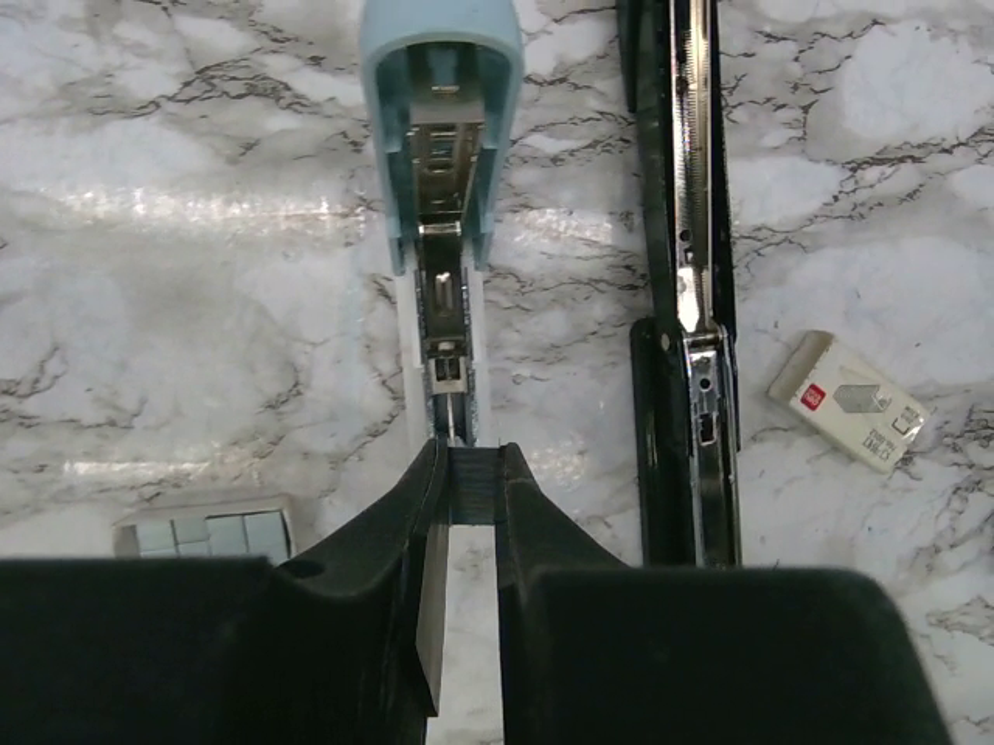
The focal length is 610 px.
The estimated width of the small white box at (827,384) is 3 cm.
